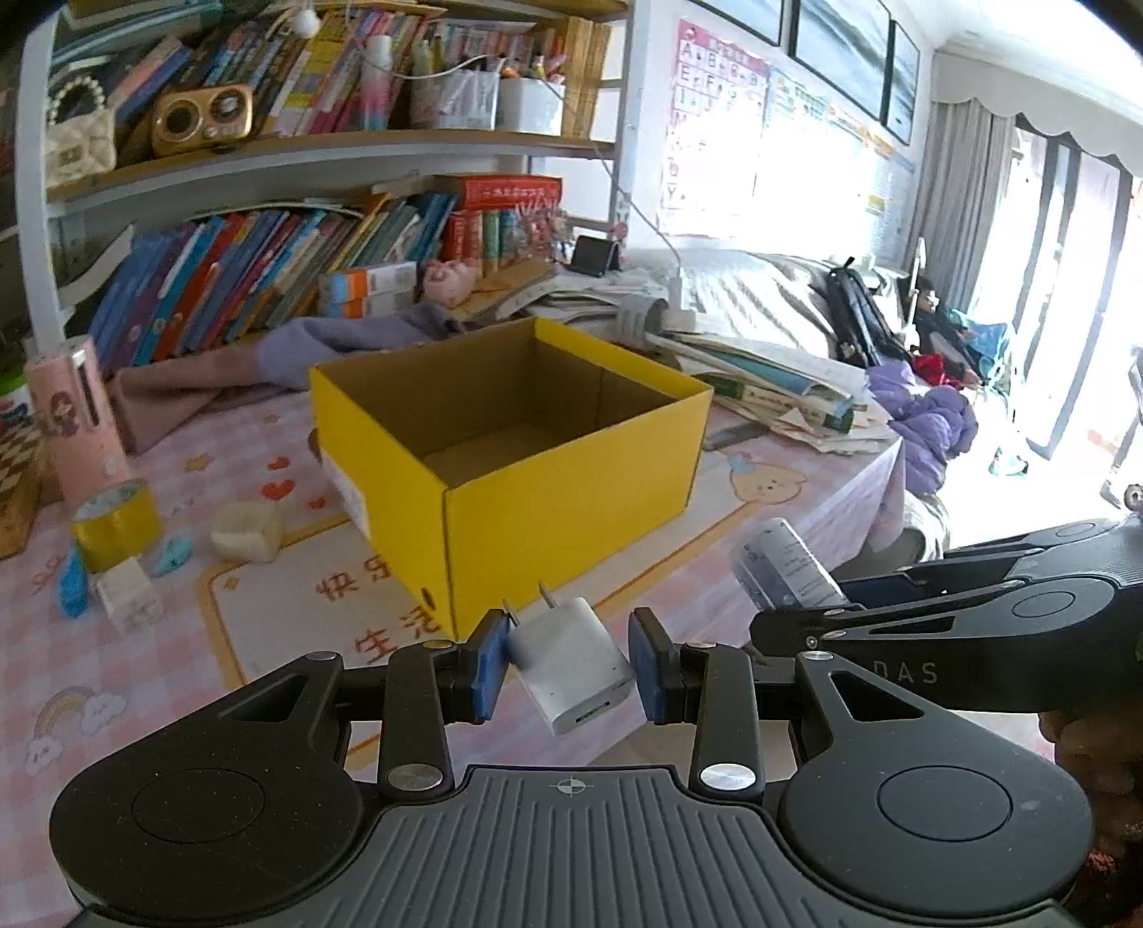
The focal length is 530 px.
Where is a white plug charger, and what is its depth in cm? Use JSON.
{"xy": [568, 661], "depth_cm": 13.1}
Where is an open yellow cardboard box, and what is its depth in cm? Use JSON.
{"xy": [572, 486], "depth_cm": 33.4}
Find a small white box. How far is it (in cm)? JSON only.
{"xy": [129, 600], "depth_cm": 27.7}
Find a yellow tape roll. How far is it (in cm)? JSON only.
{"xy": [115, 525], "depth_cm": 30.9}
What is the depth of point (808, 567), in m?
0.20
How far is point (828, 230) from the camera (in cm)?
199.2
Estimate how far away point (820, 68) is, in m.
1.42
